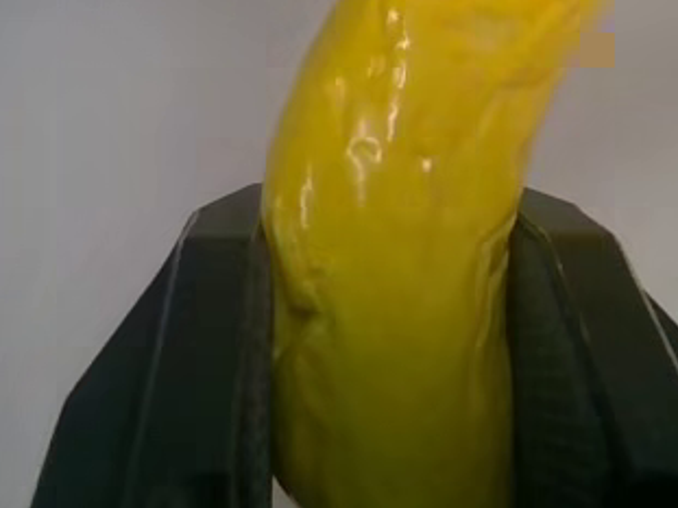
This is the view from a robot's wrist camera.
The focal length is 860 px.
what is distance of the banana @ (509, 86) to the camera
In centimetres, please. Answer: Roughly 7 centimetres.
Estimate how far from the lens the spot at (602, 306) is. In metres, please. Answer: Roughly 0.07 metres.
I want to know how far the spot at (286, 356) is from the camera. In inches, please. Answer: Roughly 3 inches.
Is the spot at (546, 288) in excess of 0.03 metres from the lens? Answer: Yes.
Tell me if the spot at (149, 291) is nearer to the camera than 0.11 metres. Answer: Yes.
